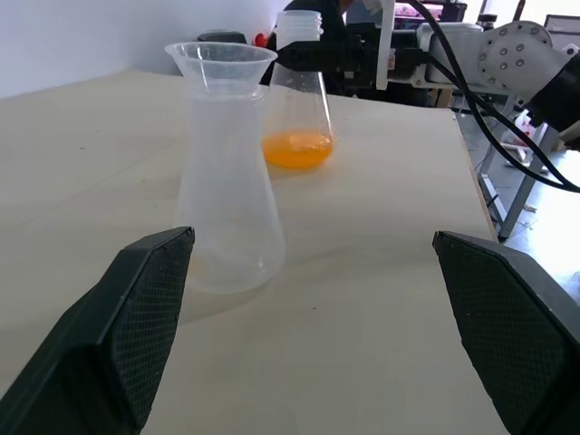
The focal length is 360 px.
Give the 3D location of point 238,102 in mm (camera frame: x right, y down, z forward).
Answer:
(-27, -63, 193)

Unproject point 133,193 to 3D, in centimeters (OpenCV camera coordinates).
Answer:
(-16.3, -2.7, 37.3)

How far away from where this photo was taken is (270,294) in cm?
25.8

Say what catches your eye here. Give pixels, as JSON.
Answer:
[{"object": "larger clear flask", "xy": [298, 101]}]

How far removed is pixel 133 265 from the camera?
0.071m

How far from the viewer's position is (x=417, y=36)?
303 millimetres

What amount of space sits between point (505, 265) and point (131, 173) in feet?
1.355

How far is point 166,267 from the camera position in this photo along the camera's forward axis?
8.0cm

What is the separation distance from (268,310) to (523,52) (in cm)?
28.2

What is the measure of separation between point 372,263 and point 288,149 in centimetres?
16.8

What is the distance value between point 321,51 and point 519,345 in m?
0.291

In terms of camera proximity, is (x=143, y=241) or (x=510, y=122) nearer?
(x=143, y=241)

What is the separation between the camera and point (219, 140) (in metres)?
0.204

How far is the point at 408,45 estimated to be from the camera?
303 millimetres

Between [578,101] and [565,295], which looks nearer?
[565,295]

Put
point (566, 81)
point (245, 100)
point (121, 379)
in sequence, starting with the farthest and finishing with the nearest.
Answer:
point (566, 81) > point (245, 100) > point (121, 379)

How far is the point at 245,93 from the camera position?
0.192 metres

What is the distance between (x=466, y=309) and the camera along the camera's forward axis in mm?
86
